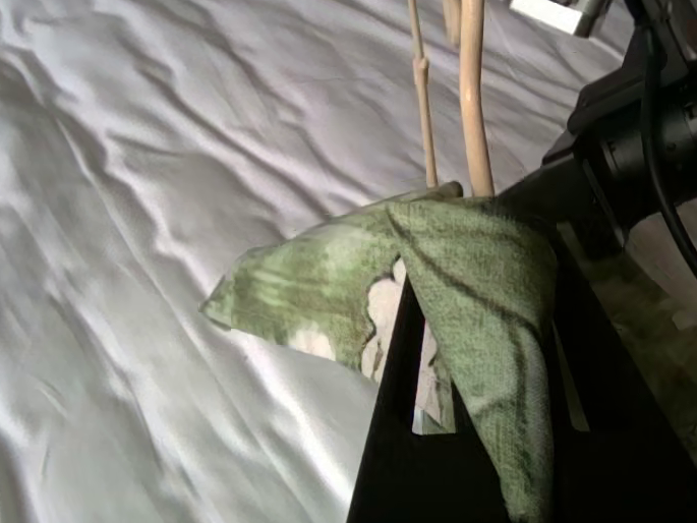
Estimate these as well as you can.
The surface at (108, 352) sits 15 inches from the camera.
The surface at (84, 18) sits 19 inches from the camera.
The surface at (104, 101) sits 18 inches from the camera.
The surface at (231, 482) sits 14 inches from the camera.
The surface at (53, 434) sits 14 inches from the camera.
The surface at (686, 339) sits 17 inches from the camera.
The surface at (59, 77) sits 18 inches from the camera.
